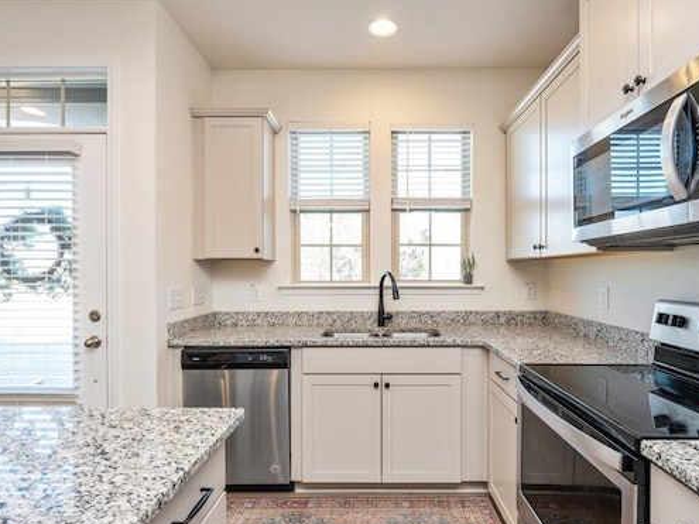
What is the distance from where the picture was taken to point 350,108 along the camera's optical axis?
10.2ft

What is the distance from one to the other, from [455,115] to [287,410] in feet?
7.38

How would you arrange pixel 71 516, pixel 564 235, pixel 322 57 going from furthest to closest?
pixel 322 57
pixel 564 235
pixel 71 516

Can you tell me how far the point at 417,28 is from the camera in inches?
101

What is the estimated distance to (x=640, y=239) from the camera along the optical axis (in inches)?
55.0

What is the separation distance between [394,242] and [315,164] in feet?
2.59

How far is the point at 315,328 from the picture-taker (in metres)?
2.99

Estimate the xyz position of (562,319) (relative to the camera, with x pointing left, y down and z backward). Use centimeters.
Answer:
(-136, 37, -267)

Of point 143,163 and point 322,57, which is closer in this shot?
point 143,163

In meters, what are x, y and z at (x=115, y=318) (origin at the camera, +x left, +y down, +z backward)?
(1.21, 0.30, -2.36)

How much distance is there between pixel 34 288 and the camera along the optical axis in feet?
7.87

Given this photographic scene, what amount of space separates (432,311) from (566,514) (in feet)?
6.00

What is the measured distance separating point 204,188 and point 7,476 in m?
2.21

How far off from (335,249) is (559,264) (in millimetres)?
1542

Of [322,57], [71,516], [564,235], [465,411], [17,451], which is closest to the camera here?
[71,516]

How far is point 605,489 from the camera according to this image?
1016 mm

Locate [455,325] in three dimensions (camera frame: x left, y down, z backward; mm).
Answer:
(-743, 444, -2976)

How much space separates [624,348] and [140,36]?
289 cm

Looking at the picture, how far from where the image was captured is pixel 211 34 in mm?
2722

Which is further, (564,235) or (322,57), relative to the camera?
(322,57)

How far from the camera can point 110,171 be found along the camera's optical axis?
7.82 ft

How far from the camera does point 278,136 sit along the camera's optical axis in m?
3.13

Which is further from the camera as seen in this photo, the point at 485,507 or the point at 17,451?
the point at 485,507
